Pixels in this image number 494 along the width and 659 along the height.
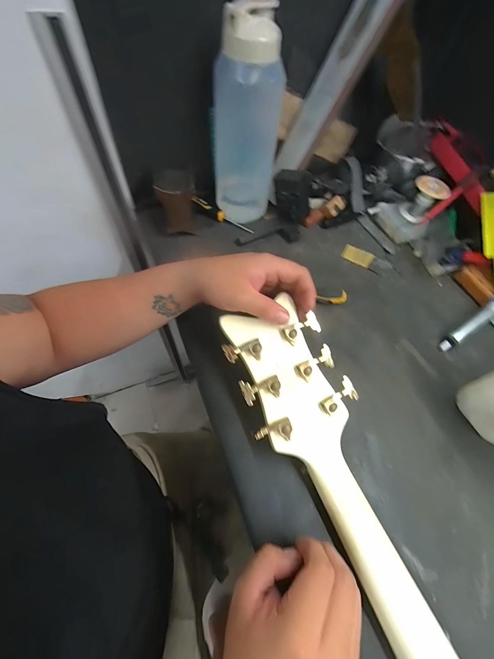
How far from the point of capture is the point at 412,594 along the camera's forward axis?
0.261 meters

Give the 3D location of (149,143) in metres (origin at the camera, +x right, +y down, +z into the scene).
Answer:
(-0.172, -0.328, 0.482)

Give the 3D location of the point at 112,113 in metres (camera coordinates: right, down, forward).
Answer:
(-0.198, -0.317, 0.402)

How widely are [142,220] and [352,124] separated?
1.387ft

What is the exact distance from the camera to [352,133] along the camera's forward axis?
52.7 centimetres

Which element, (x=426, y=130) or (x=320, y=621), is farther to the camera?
(x=426, y=130)

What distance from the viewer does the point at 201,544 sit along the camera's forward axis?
1.425ft

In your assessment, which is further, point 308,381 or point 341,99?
point 341,99

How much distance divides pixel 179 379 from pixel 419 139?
3.306 feet

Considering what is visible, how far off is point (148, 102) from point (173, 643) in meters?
0.732

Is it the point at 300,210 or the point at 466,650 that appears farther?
the point at 300,210

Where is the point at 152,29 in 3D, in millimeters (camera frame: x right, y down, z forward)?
(-90, -286, 261)

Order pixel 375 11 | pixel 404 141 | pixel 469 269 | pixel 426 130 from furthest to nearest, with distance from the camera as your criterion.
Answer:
pixel 404 141 > pixel 426 130 > pixel 469 269 > pixel 375 11

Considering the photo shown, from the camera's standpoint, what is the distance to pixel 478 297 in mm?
433

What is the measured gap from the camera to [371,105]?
489mm

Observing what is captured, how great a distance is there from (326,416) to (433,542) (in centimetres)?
16.5

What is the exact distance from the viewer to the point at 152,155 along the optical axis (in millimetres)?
512

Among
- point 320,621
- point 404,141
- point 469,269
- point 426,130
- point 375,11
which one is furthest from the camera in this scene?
point 404,141

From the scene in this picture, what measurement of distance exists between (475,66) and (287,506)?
2.565 feet

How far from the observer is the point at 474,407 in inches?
13.42

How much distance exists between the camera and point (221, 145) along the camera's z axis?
43.3 centimetres

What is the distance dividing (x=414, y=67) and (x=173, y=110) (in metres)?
0.364

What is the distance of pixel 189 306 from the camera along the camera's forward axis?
1.184 ft
